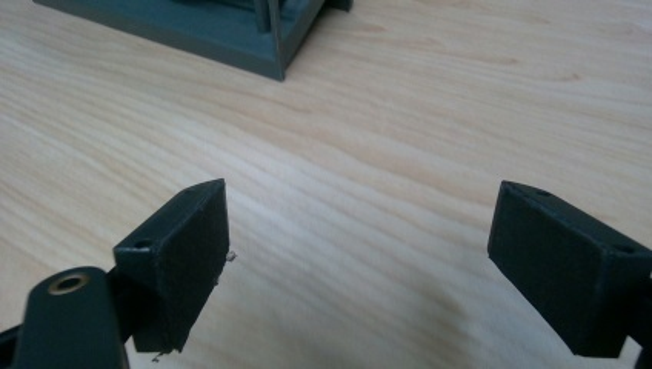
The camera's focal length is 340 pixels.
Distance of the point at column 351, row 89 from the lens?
Relative to the camera, the point at column 351, row 89 sits at a depth of 18.2 cm.

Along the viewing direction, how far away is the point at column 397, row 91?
Seen from the camera, the point at column 397, row 91 lies at a depth of 18.1 cm.

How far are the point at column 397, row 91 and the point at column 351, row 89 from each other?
Straight-line distance, the point at column 397, row 91 to the point at column 351, row 89: 2.5 cm.

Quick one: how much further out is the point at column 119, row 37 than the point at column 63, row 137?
The extra depth of the point at column 119, row 37 over the point at column 63, row 137 is 5.8 cm.

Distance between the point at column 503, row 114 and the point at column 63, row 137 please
The point at column 503, row 114 and the point at column 63, row 137 are 22.0 cm apart.

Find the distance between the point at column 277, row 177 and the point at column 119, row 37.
The point at column 277, row 177 and the point at column 119, row 37 are 17.0 cm apart.

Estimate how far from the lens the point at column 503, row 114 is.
Looking through the camera, the point at column 503, row 114 is about 16.8 cm away.

